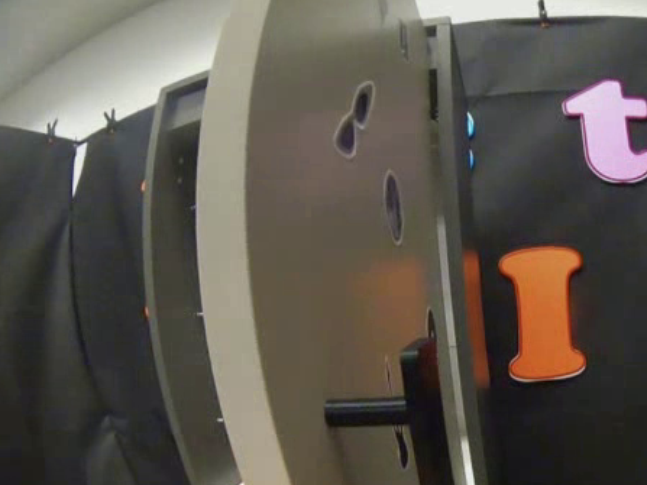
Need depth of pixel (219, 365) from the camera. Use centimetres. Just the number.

10.7

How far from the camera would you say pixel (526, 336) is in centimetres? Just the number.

85.0

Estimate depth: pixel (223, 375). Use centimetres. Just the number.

10.6

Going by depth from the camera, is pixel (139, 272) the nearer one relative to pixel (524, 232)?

no

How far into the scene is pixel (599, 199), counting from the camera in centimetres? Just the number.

83.3

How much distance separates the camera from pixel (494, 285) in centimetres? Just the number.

88.6

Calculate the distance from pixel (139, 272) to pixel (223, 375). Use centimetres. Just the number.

119.6

